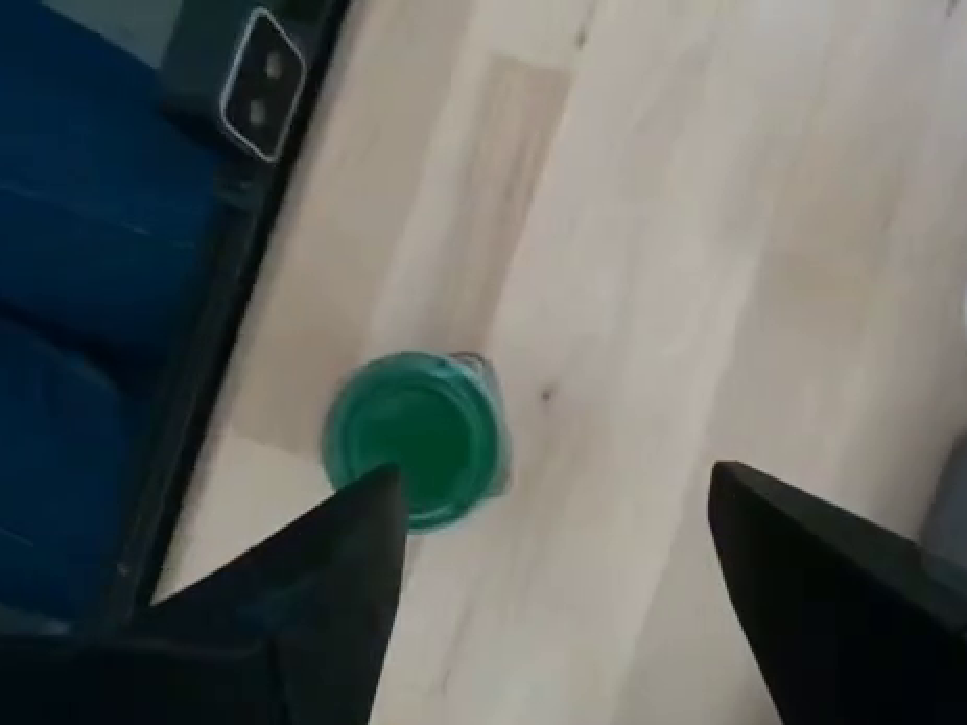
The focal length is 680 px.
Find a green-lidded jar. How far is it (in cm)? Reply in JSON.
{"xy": [416, 439], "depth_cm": 16.6}
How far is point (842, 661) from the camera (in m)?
0.072
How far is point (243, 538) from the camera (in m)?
0.276
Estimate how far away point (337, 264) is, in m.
0.276
